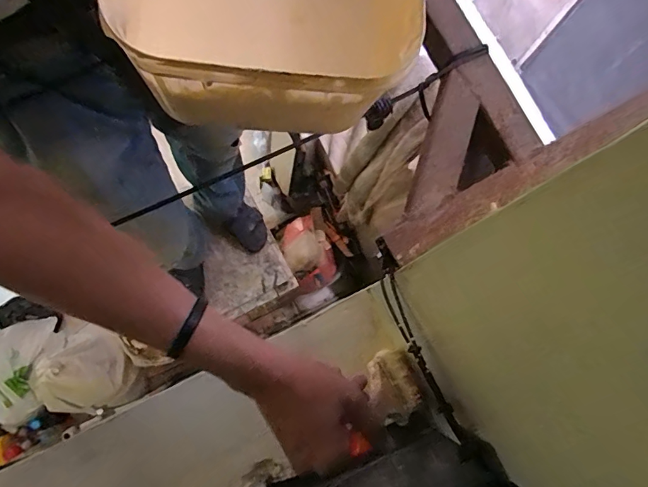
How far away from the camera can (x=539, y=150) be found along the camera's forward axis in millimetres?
427

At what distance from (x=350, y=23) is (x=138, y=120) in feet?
1.34

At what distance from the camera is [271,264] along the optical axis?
134.0 cm

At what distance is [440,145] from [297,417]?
28.7 centimetres

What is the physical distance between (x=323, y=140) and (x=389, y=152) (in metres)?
0.83

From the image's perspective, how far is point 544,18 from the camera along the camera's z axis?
87.85 inches

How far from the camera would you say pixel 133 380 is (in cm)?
177.7

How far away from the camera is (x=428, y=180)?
0.42 metres

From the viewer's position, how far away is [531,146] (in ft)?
1.41

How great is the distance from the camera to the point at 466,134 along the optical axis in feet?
1.43

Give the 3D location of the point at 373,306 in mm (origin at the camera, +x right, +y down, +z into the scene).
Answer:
(63, 82, 555)

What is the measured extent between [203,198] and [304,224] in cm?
63.1

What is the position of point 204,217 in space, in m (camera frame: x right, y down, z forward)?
(-0.359, -0.076, 1.273)

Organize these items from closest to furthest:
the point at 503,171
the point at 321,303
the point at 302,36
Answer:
the point at 302,36
the point at 503,171
the point at 321,303

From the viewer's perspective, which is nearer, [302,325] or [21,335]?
[302,325]

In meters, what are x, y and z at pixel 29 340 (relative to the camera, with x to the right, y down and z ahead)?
(-1.285, 0.425, 1.812)

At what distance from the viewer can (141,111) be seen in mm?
545

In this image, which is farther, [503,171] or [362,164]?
[362,164]

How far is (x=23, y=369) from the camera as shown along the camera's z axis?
5.799 ft

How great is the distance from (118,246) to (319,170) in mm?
1532

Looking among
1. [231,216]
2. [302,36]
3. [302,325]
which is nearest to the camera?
[302,36]

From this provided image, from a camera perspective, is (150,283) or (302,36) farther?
(150,283)

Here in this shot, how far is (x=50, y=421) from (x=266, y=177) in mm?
1388
